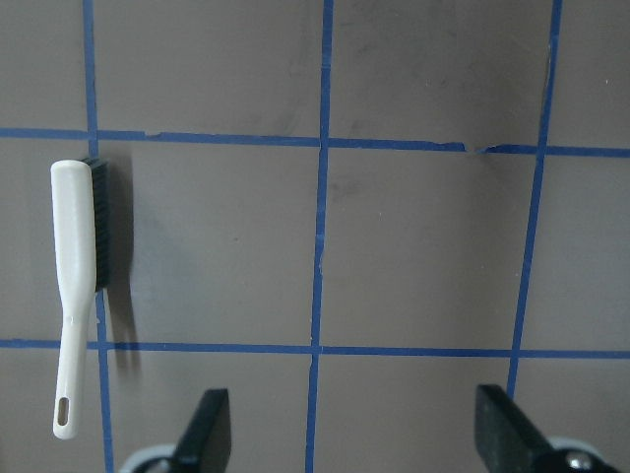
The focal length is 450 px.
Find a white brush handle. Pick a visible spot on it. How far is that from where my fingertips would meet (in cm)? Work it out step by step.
Where the fingertips would meet: pixel (351, 404), depth ≈ 16.0 cm
White brush handle: pixel (71, 176), depth ≈ 43.3 cm
Forward = object depth - fingertip depth = 43.3 - 16.0 = 27.3 cm
Right of the fingertips ≈ -24.9 cm
Down from the fingertips ≈ -11.4 cm
Straight-line distance = √(forward² + right² + down²) = √(27.3² + (-24.9)² + (-11.4)²) = 38.7 cm
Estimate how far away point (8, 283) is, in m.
0.51
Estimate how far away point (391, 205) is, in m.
0.50
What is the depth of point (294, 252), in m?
0.51
